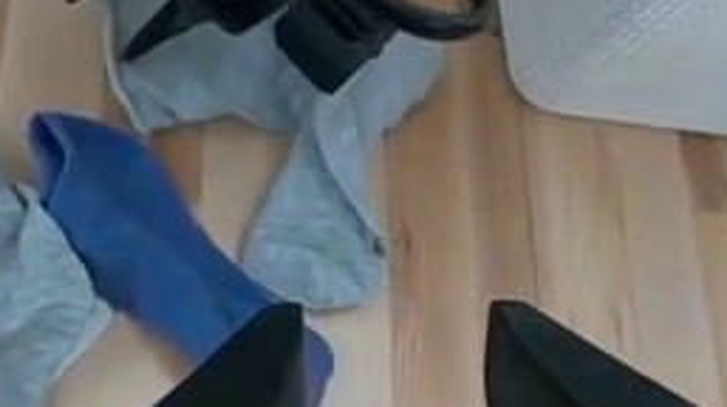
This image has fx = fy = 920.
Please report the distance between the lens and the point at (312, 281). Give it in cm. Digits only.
39.2

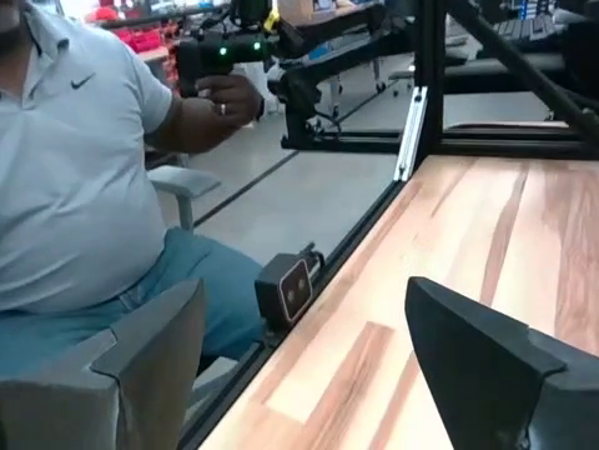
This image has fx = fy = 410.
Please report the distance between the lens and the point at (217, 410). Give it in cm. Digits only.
28.9

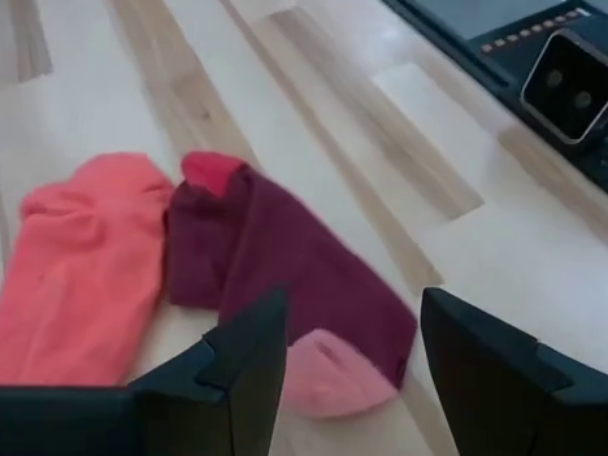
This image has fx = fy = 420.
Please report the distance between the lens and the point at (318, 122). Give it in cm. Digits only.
24.3

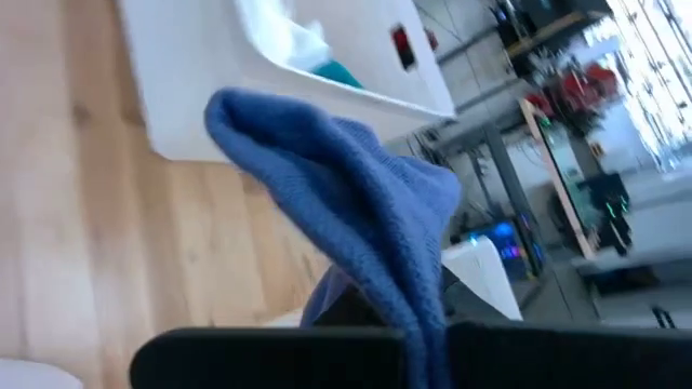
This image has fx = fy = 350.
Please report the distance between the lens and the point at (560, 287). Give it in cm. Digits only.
409.5

